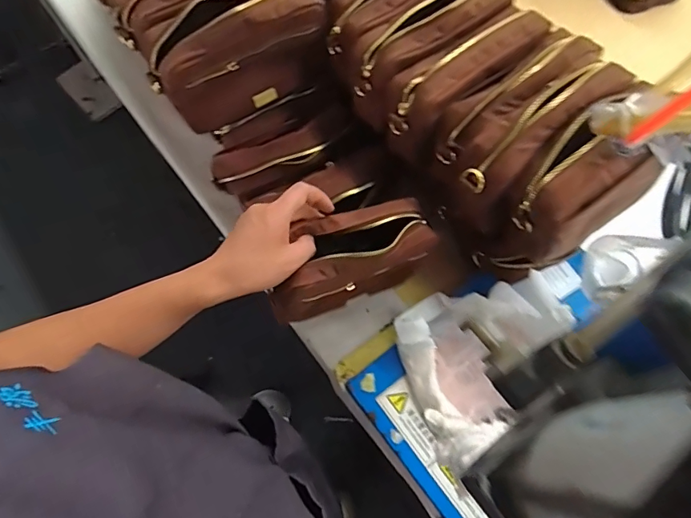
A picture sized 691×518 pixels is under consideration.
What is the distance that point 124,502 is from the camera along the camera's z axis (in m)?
0.231

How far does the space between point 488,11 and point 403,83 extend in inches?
4.87

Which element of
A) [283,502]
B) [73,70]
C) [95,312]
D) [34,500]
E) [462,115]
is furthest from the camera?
[73,70]

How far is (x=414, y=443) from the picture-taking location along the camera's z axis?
0.508m

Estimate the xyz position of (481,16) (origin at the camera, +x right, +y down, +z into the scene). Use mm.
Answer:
(142, -253, 481)

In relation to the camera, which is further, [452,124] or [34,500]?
[452,124]

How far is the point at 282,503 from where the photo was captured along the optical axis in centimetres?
34.6

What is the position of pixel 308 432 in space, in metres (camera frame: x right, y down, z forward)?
(-0.104, 0.485, 1.289)

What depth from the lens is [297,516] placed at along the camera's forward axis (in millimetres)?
352

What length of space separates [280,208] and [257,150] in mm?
149

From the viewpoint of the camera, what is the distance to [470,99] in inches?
18.03

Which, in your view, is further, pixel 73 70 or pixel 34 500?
pixel 73 70

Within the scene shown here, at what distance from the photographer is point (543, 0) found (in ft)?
2.540

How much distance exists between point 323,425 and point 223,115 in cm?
98.6

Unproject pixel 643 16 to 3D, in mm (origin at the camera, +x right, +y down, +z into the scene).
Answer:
(479, -390, 741)

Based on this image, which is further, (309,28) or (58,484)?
(309,28)

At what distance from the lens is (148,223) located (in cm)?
197.8

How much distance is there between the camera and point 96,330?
1.304 feet

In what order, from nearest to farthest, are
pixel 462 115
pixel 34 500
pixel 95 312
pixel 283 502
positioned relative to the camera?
pixel 34 500 < pixel 283 502 < pixel 95 312 < pixel 462 115

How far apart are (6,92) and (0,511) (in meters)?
1.848

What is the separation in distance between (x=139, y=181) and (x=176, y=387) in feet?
5.492

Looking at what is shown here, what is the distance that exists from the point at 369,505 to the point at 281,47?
45.30 inches

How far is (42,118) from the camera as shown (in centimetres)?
160.6
